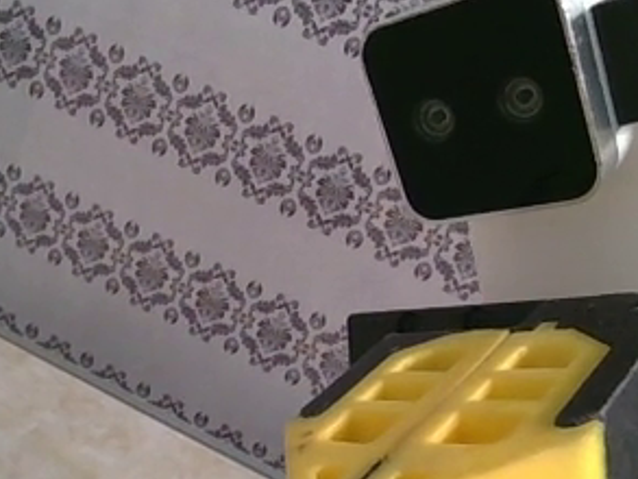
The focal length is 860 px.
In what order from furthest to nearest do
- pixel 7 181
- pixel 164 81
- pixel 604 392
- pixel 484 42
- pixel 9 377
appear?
pixel 7 181 → pixel 164 81 → pixel 9 377 → pixel 484 42 → pixel 604 392

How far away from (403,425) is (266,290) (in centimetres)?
59.2

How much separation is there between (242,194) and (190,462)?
0.218m

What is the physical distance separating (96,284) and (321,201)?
22.0 cm

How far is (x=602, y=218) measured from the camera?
0.174 m

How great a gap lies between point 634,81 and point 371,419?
7.9cm

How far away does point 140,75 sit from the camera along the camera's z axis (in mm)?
700

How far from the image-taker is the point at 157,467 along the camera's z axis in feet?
1.982

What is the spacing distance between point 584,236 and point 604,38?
4.0 cm

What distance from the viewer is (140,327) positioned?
2.459ft

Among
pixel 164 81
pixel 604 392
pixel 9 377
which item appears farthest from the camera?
pixel 164 81

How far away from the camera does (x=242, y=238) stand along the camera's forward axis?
0.708 meters

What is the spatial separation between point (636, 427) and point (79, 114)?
664 millimetres

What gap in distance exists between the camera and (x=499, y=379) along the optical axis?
0.427 ft

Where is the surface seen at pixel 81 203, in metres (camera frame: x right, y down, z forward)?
(-0.206, -0.031, 0.738)

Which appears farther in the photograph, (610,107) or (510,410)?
(610,107)

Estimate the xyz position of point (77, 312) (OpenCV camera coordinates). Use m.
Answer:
(-0.218, 0.066, 0.761)

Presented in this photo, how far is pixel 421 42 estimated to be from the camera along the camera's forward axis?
0.166 m

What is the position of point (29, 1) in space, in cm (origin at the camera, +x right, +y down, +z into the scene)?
(-23.9, -19.5, 71.0)

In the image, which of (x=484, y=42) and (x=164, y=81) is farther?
(x=164, y=81)

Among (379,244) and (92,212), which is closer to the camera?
(379,244)

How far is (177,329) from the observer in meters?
0.740

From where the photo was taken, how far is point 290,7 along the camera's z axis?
660mm
